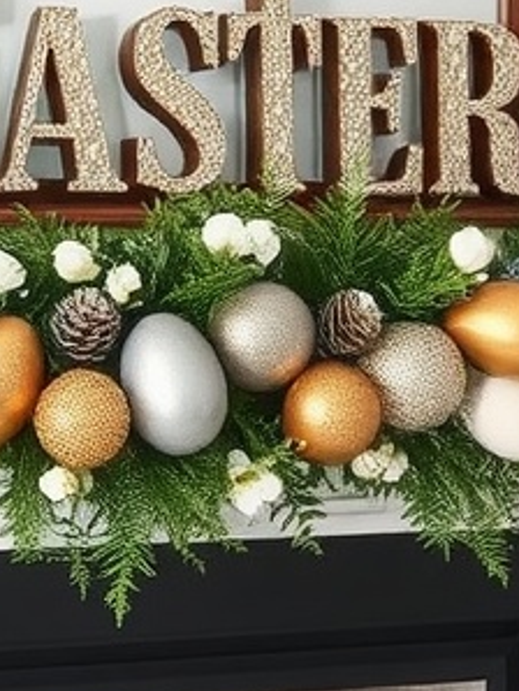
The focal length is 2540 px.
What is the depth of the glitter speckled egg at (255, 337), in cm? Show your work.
Edges: (262, 281), (262, 393)
True size: about 12.6 cm
Size in the image = 393 - 281 = 112 px
Depth = focal length * true size / size in the image = 2540 * 12.6 / 112 = 285.8 cm
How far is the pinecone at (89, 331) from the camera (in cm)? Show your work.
Edges: (86, 286), (85, 365)
True size: about 8.8 cm
Size in the image = sqrt((86 - 85)^2 + (365 - 286)^2) = 79 px
Depth = focal length * true size / size in the image = 2540 * 8.8 / 79 = 282.9 cm
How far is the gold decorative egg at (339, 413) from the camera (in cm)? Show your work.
Edges: (332, 361), (332, 467)
True size: about 12.1 cm
Size in the image = 467 - 361 = 106 px
Depth = focal length * true size / size in the image = 2540 * 12.1 / 106 = 289.9 cm
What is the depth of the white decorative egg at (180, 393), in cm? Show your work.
Edges: (171, 314), (171, 457)
True size: about 15.8 cm
Size in the image = 457 - 314 = 143 px
Depth = focal length * true size / size in the image = 2540 * 15.8 / 143 = 280.6 cm
